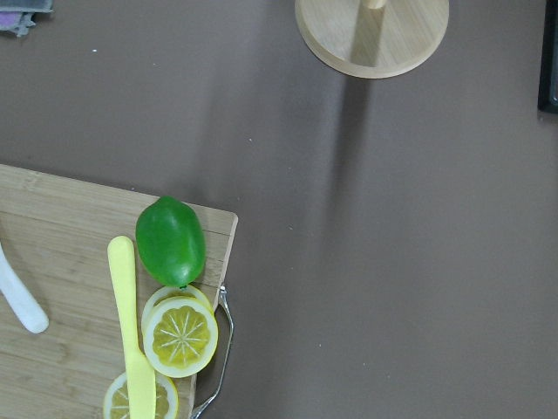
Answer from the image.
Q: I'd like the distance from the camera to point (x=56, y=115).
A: 0.390 m.
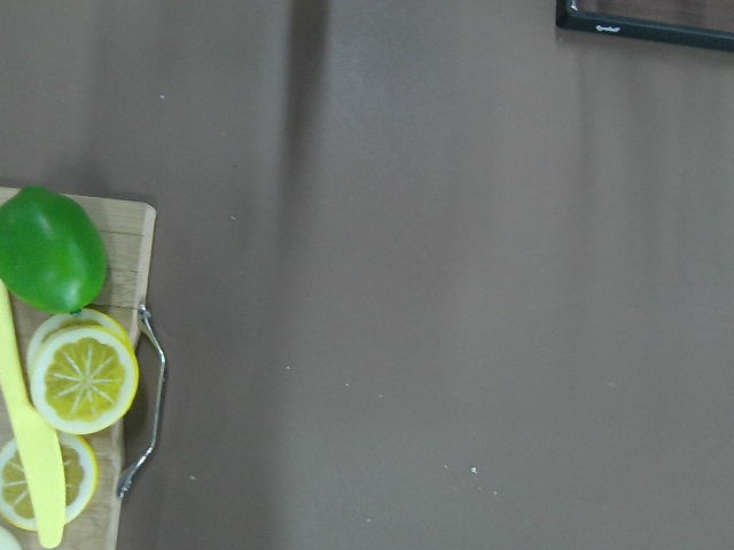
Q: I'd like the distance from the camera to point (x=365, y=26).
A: 0.361 m.
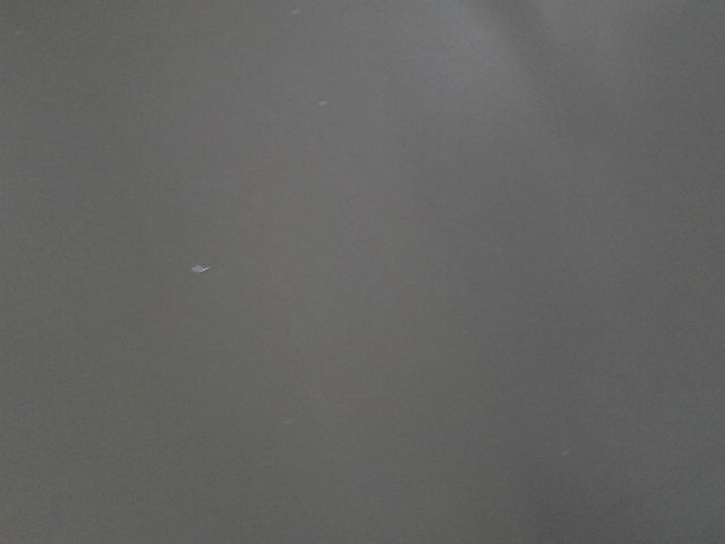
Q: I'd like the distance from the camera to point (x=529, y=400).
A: 0.327 m.
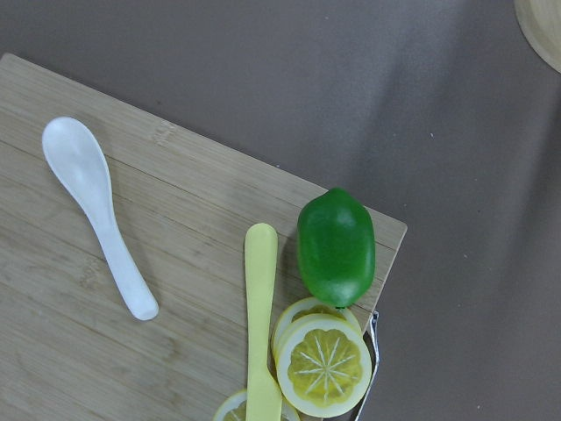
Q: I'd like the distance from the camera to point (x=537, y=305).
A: 0.283 m.
